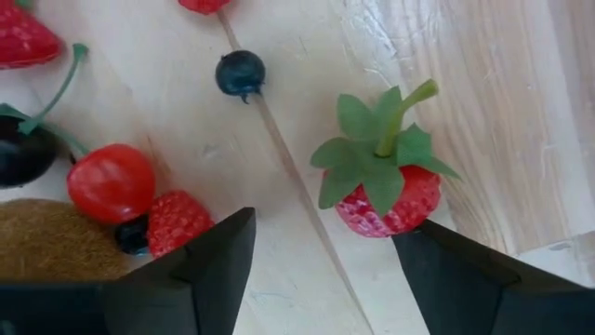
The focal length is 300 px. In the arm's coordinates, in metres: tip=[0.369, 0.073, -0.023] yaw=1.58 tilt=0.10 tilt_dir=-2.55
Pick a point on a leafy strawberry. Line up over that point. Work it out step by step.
Leafy strawberry: pixel (386, 201)
Spot straight below the gripper: (327, 220)
Gap right in the picture ≈ 0.013 m
Gap up in the picture ≈ 0.019 m
Picture right, in the arm's axes = (cos(yaw), sin(yaw)) = (cos(1.58), sin(1.58)) = (-0.009, 1.000)
Picture up, in the arm's axes = (-sin(yaw), cos(yaw)) = (-1.000, -0.009)
Move = gap right * picture right + gap up * picture up = 0.013 * (-0.009, 1.000) + 0.019 * (-1.000, -0.009) = (-0.019, 0.013) m
New position = tip + move = (0.369, 0.073) + (-0.019, 0.013) = (0.350, 0.086) m
Length of the move = sqrt((-0.019)^2 + 0.013^2) = 0.023 m
Already lined up (within 0.02 m)? 0.023 >= 0.02, so no
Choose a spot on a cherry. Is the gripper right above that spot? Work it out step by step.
Cherry: pixel (110, 181)
Spot straight below the gripper: (327, 220)
Gap right in the picture ≈ -0.065 m
Gap up in the picture ≈ 0.019 m
Picture right, in the arm's axes = (cos(yaw), sin(yaw)) = (cos(1.58), sin(1.58)) = (-0.009, 1.000)
Picture up, in the arm's axes = (-sin(yaw), cos(yaw)) = (-1.000, -0.009)
Move = gap right * picture right + gap up * picture up = -0.065 * (-0.009, 1.000) + 0.019 * (-1.000, -0.009) = (-0.018, -0.065) m
New position = tip + move = (0.369, 0.073) + (-0.018, -0.065) = (0.351, 0.008) m
Length of the move = sqrt((-0.018)^2 + (-0.065)^2) = 0.067 m
Lined up (within 0.02 m)? 0.067 >= 0.02, so no
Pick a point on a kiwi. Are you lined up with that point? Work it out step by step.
Kiwi: pixel (46, 244)
Spot straight below the gripper: (327, 220)
Gap right in the picture ≈ -0.081 m
Gap up in the picture ≈ 0.003 m
Picture right, in the arm's axes = (cos(yaw), sin(yaw)) = (cos(1.58), sin(1.58)) = (-0.009, 1.000)
Picture up, in the arm's axes = (-sin(yaw), cos(yaw)) = (-1.000, -0.009)
Move = gap right * picture right + gap up * picture up = -0.081 * (-0.009, 1.000) + 0.003 * (-1.000, -0.009) = (-0.002, -0.081) m
New position = tip + move = (0.369, 0.073) + (-0.002, -0.081) = (0.367, -0.008) m
Length of the move = sqrt((-0.002)^2 + (-0.081)^2) = 0.081 m
Lined up (within 0.02 m)? 0.081 >= 0.02, so no
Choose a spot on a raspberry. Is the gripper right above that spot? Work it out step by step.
Raspberry: pixel (177, 221)
Spot straight below the gripper: (327, 220)
Gap right in the picture ≈ -0.047 m
Gap up in the picture ≈ 0.005 m
Picture right, in the arm's axes = (cos(yaw), sin(yaw)) = (cos(1.58), sin(1.58)) = (-0.009, 1.000)
Picture up, in the arm's axes = (-sin(yaw), cos(yaw)) = (-1.000, -0.009)
Move = gap right * picture right + gap up * picture up = -0.047 * (-0.009, 1.000) + 0.005 * (-1.000, -0.009) = (-0.005, -0.047) m
New position = tip + move = (0.369, 0.073) + (-0.005, -0.047) = (0.364, 0.026) m
Length of the move = sqrt((-0.005)^2 + (-0.047)^2) = 0.047 m
Lined up (within 0.02 m)? 0.047 >= 0.02, so no
